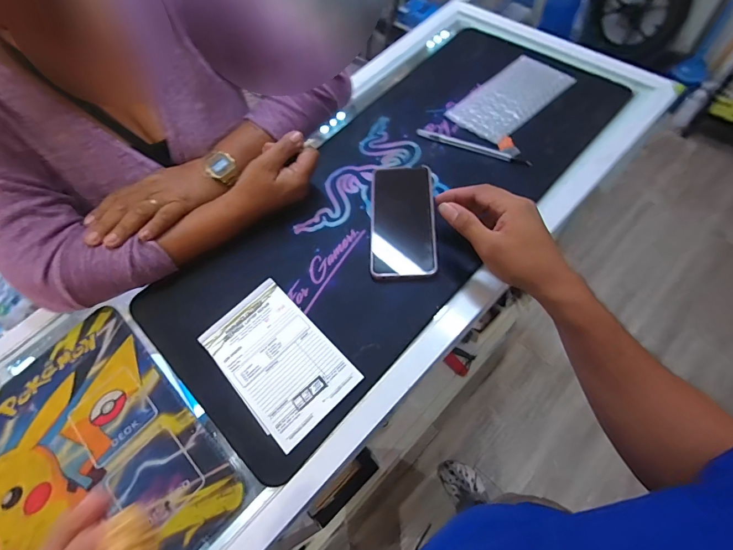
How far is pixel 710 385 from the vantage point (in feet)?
4.133

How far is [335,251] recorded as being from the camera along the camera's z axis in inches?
18.43

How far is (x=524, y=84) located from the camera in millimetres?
536

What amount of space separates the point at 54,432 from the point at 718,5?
7.657ft

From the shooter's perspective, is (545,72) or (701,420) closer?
(701,420)

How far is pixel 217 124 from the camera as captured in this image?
19.47 inches

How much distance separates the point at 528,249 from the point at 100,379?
0.480 m

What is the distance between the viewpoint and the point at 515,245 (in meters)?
0.352

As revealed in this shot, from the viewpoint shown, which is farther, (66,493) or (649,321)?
(649,321)

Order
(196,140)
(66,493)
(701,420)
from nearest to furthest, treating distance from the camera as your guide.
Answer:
(701,420)
(66,493)
(196,140)

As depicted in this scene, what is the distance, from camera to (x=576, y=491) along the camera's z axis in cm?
118.6

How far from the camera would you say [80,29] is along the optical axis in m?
0.400

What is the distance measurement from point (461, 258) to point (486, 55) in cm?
36.8

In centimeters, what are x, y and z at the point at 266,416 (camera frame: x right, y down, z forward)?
(-10.3, 14.5, 38.6)

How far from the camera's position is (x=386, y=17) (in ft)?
4.244

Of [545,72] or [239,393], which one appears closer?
[239,393]

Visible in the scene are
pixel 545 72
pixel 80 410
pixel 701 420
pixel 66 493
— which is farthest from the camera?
pixel 545 72

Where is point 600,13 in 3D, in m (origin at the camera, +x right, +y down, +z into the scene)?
(1.057, -1.183, 1.698)

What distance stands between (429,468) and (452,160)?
1.096 meters

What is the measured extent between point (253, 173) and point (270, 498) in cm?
34.0

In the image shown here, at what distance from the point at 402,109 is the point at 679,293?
3.893ft

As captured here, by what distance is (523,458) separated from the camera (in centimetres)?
125.3

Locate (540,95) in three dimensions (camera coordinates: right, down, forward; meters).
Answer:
(0.240, -0.248, 0.518)
